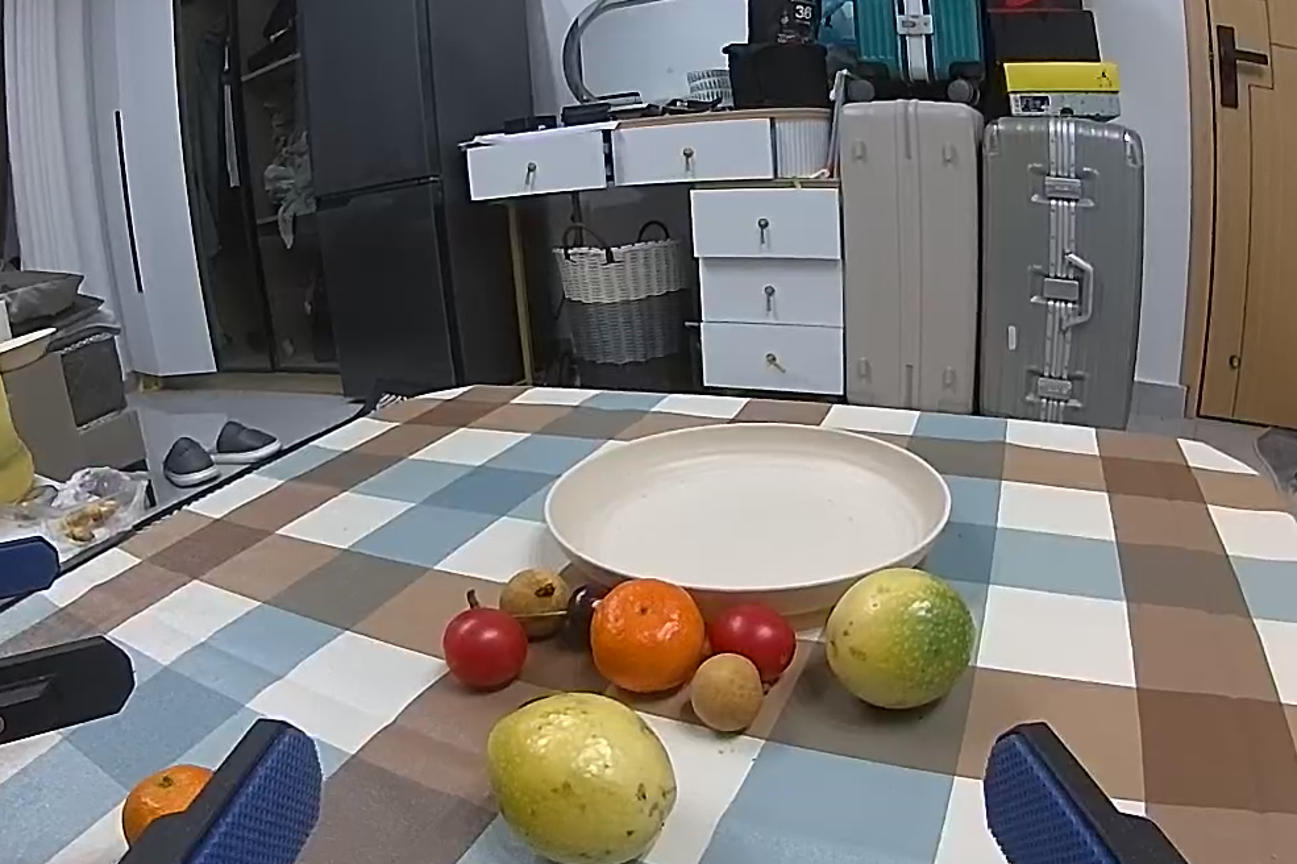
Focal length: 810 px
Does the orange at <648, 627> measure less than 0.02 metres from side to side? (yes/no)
no
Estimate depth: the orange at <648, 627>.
I'd say 0.309 metres.
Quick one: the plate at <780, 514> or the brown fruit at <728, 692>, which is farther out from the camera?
The plate, I'd say.
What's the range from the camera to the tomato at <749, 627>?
Roughly 0.315 metres.
